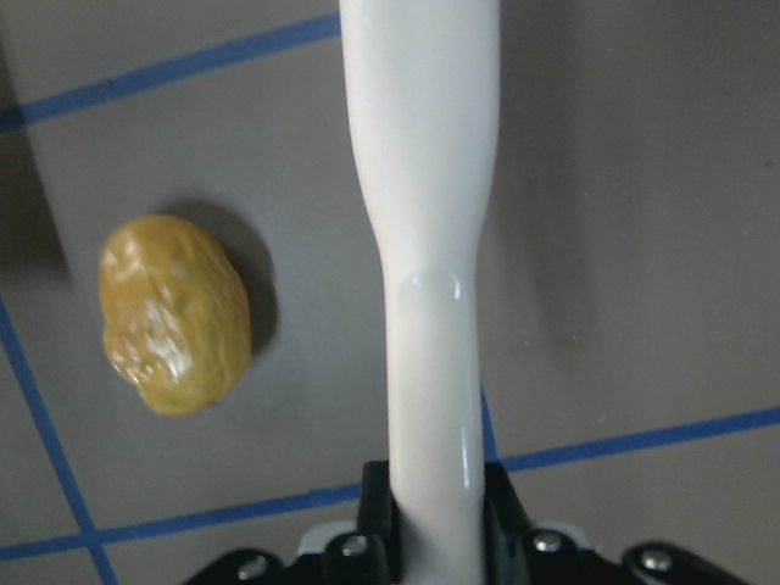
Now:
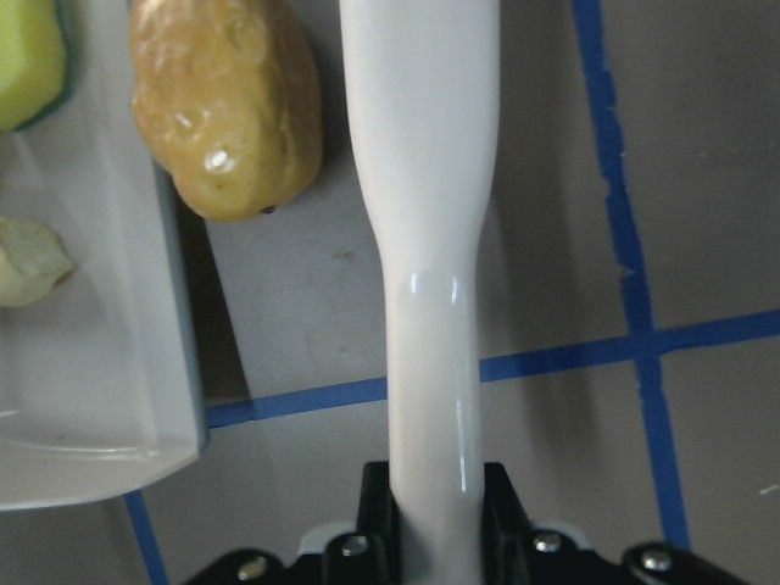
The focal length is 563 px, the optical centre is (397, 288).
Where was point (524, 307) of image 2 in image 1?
hidden
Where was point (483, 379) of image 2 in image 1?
hidden
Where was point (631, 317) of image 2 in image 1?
[487, 447]
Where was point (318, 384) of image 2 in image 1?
[261, 499]
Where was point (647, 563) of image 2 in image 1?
on the gripper
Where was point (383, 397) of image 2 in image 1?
[311, 507]
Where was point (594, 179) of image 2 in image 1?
hidden
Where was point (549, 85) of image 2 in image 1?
hidden
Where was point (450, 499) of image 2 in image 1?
moved
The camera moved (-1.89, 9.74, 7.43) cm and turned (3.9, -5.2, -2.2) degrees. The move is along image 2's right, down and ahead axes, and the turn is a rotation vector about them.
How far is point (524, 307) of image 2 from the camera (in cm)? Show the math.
Same point in image 1: hidden, so can't triangulate
Depth by eye ~ 22.4 cm
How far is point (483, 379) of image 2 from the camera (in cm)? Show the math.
Same point in image 1: hidden, so can't triangulate
Depth by eye ~ 23.2 cm
